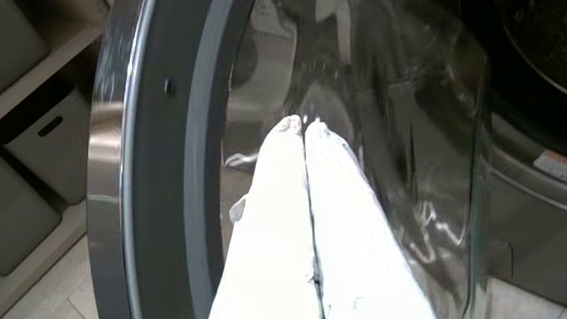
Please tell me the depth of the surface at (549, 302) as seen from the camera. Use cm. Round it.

The depth is 88 centimetres.

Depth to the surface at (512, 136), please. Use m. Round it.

Approximately 0.69 metres.

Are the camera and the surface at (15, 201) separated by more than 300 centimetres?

No

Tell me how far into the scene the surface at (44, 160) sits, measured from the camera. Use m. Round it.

That's 1.38 metres.

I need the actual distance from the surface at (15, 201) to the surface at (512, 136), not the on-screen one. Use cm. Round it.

Around 142 centimetres.

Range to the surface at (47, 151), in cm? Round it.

Depth: 137 centimetres.

